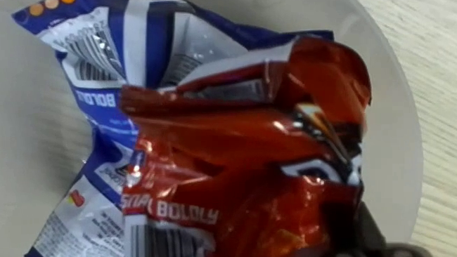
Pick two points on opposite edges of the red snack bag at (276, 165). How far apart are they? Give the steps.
True size ≈ 7.6 cm
Edges: (123, 210), (359, 142)
Apparent size = √((359 - 123)² + (210 - 142)²) = 246 px
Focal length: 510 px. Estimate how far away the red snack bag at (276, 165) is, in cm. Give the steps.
Distance = focal length · true size / apparent size = 510 · 7.6 / 246 = 15.8 cm
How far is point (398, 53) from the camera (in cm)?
26.2
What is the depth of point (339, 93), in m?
0.151
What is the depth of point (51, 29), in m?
0.200
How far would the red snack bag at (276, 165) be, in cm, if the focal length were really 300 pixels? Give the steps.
Distance = focal length · true size / apparent size = 300 · 7.6 / 246 = 9.3 cm
